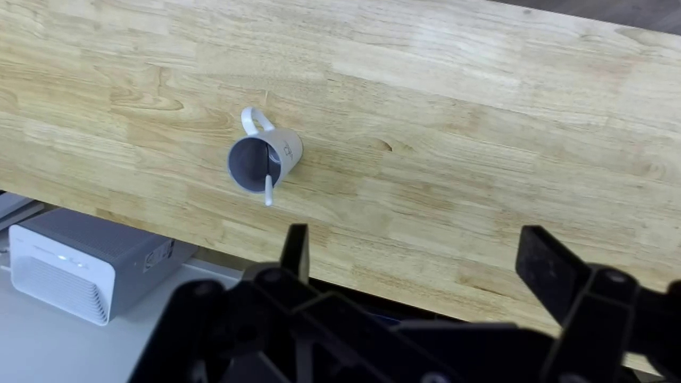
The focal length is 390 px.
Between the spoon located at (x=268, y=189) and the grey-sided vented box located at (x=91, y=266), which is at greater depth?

The grey-sided vented box.

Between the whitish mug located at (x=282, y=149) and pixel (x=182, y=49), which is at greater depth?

Pixel (x=182, y=49).

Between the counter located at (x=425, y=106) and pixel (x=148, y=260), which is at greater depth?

Pixel (x=148, y=260).

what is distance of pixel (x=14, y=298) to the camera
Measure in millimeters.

Approximately 1216 mm.

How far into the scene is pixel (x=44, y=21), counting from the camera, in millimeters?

Approximately 686 mm.

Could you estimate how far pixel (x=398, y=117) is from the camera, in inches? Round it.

Approximately 24 in.

